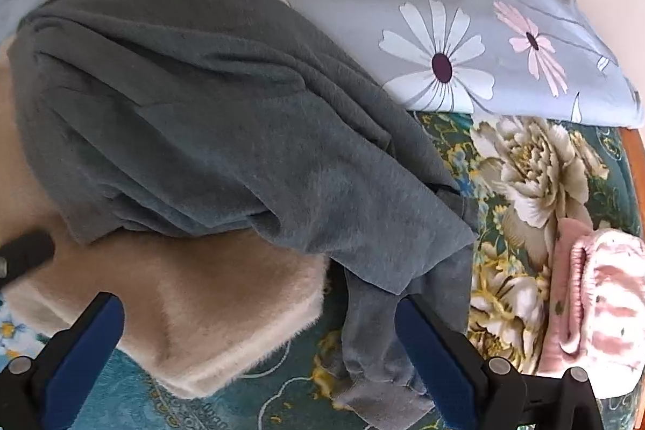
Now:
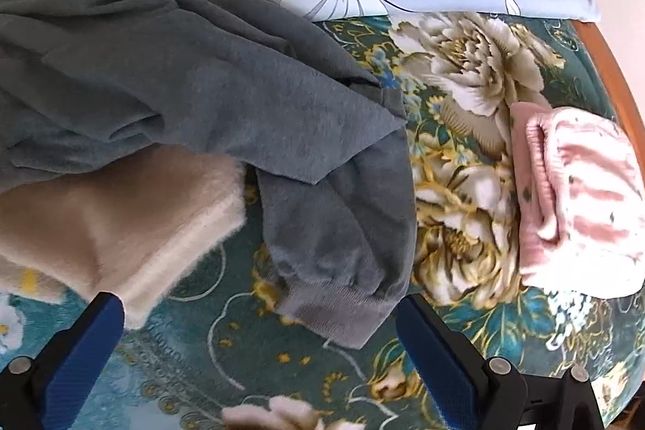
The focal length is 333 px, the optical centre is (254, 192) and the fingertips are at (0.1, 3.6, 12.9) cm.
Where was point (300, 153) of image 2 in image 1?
[395, 267]
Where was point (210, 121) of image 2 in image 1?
[320, 224]
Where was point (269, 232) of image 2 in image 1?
[349, 334]
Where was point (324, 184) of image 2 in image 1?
[403, 292]
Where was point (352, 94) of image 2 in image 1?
[447, 211]
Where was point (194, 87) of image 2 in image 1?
[315, 191]
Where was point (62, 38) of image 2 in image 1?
[166, 89]
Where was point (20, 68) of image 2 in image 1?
[109, 115]
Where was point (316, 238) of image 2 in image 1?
[388, 343]
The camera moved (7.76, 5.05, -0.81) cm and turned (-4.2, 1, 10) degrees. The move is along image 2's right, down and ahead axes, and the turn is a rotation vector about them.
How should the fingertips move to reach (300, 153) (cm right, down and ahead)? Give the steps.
In image 1: (395, 267)
Lens distortion: too large to triangulate
Estimated depth ≈ 25.7 cm
Right of the camera = (x - centre x) * depth / focal length = (300 - 254) * 25.7 / 333 = 3.6 cm
Down from the camera = (y - centre y) * depth / focal length = (153 - 192) * 25.7 / 333 = -3.0 cm
From the fingertips = (right, down, depth) - fingertips = (3.6, -3.0, 25.7) - (0.1, 3.6, 12.9) = (3.5, -6.6, 12.8) cm
If I closed now, would that point be between the fingertips? no
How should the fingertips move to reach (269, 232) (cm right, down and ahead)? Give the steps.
In image 1: (349, 334)
Lens distortion: too large to triangulate
Estimated depth ≈ 26.2 cm
Right of the camera = (x - centre x) * depth / focal length = (269 - 254) * 26.2 / 333 = 1.2 cm
Down from the camera = (y - centre y) * depth / focal length = (232 - 192) * 26.2 / 333 = 3.1 cm
From the fingertips = (right, down, depth) - fingertips = (1.2, 3.1, 26.2) - (0.1, 3.6, 12.9) = (1.1, -0.5, 13.3) cm
If I closed now, would that point be between the fingertips? no
